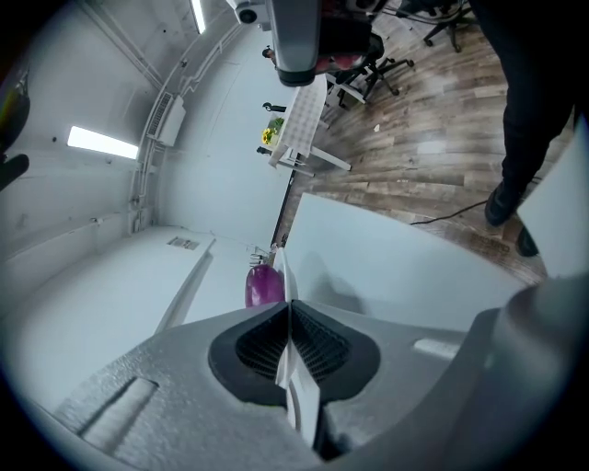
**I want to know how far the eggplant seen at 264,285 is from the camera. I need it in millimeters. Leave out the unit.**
135

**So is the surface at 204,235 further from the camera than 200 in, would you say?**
No

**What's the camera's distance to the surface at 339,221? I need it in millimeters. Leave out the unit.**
158

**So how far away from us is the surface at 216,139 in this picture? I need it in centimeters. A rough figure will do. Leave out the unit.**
254

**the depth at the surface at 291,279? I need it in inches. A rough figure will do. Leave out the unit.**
5

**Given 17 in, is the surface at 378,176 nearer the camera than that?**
No

